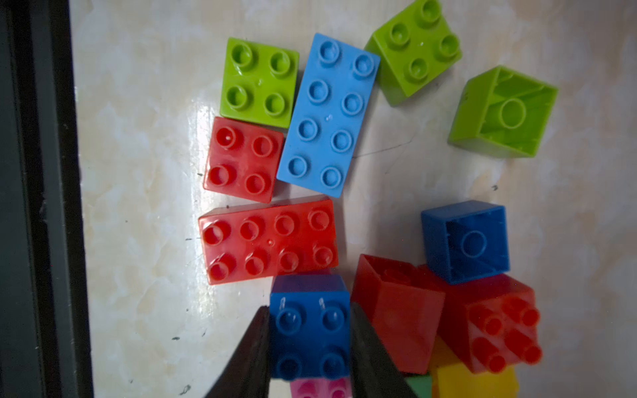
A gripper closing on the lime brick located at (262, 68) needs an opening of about 3.1 centimetres.
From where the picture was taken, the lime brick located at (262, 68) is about 9.9 centimetres away.
